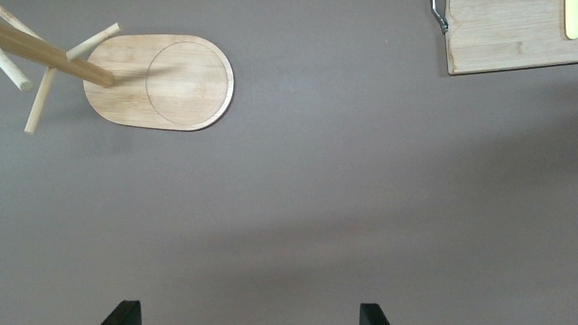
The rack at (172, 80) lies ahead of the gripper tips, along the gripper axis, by 15 inches.
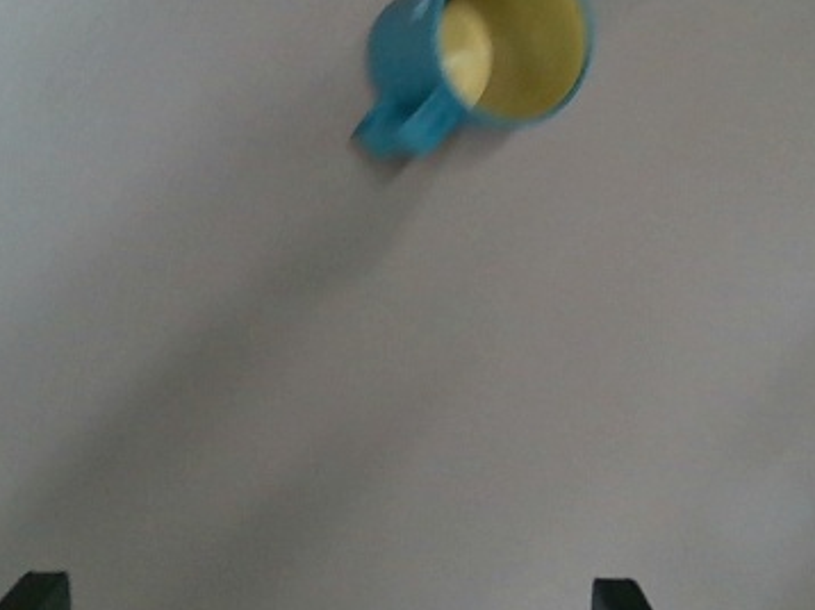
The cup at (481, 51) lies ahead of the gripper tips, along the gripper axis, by 13 inches.
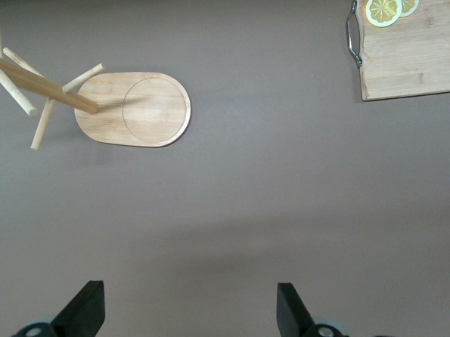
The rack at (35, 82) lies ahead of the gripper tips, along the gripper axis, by 8 inches.
